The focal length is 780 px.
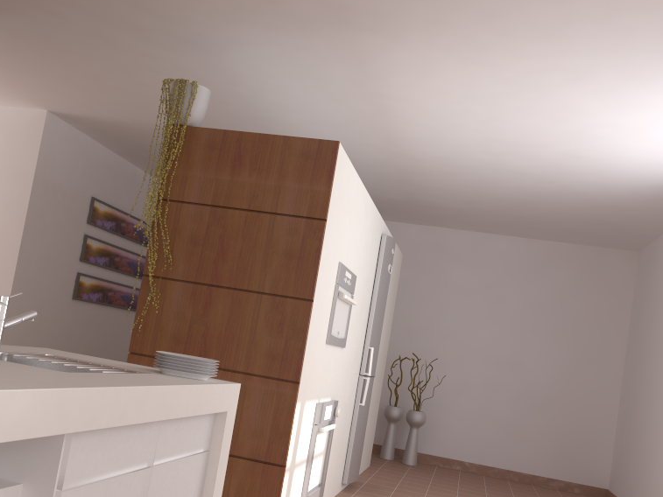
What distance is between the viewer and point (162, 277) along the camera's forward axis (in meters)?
3.92

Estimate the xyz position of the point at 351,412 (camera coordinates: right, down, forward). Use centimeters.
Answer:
(14, 118, 554)

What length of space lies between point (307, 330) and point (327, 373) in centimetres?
73

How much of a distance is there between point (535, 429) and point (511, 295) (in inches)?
54.6

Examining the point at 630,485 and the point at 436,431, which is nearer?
the point at 630,485

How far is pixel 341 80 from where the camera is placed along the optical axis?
4466mm

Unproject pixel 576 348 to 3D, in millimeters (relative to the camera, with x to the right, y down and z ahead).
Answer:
(2489, 1024, 8013)

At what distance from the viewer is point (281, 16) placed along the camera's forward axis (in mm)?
3722

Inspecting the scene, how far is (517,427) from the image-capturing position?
7.98 meters

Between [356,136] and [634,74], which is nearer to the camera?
[634,74]

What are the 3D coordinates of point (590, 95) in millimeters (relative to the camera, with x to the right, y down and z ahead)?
(1336, -787, 4132)

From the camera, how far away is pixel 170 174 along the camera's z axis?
3.98 metres

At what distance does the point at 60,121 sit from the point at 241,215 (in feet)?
10.4

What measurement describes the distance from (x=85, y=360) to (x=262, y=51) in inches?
85.9

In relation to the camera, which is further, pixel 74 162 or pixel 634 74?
pixel 74 162

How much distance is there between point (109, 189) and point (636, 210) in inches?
183

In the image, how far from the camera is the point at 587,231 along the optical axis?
294 inches

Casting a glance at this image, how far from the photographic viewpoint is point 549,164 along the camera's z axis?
549cm

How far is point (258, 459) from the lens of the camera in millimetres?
3665

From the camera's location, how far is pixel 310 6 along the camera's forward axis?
3574 mm

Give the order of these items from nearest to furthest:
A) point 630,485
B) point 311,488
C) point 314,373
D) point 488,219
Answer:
point 314,373 < point 311,488 < point 630,485 < point 488,219

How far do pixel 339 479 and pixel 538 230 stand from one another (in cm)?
358

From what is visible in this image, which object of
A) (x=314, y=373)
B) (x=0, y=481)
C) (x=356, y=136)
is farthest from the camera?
(x=356, y=136)
